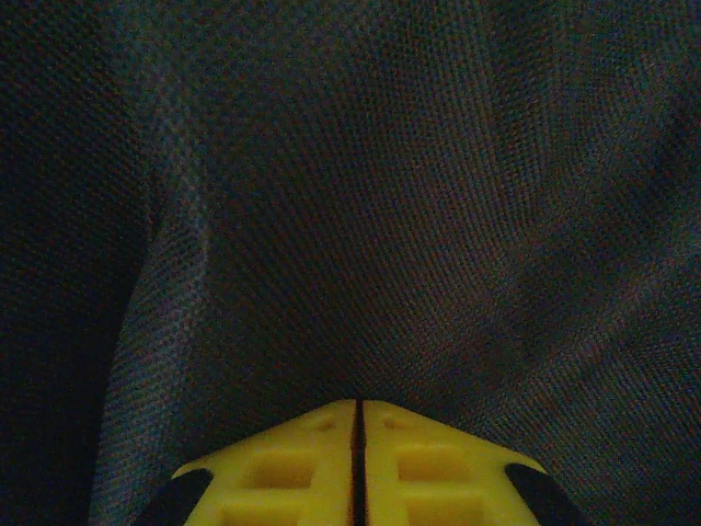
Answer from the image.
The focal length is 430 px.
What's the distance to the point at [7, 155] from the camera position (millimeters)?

The depth is 63 millimeters.

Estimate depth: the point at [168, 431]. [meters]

0.078 meters.

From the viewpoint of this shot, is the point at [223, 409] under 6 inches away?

Yes.

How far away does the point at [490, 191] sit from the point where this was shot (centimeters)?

About 8.5 centimeters.

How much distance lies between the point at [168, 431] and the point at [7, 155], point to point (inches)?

Around 2.0 inches, point to point.

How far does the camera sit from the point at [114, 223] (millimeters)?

Roughly 71 millimeters from the viewpoint.

